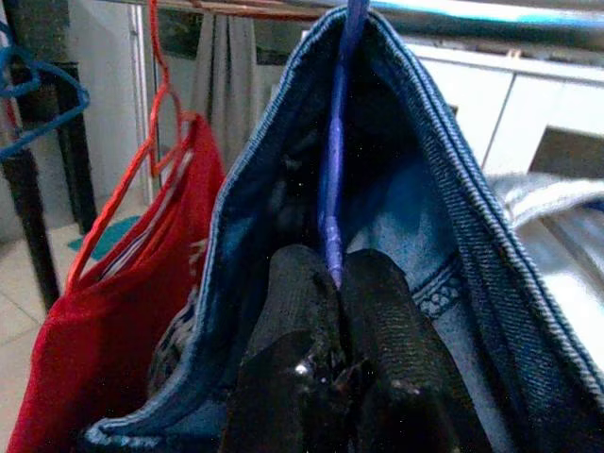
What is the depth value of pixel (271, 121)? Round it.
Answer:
Approx. 4 inches
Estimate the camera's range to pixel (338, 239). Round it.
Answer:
Approx. 4 inches
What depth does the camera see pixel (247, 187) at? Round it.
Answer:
Approx. 4 inches
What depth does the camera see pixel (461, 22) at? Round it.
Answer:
Approx. 6 inches
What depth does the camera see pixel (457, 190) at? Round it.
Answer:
Approx. 3 inches
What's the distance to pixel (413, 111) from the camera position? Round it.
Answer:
Approx. 3 inches
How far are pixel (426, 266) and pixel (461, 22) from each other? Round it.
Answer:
Approx. 5 inches
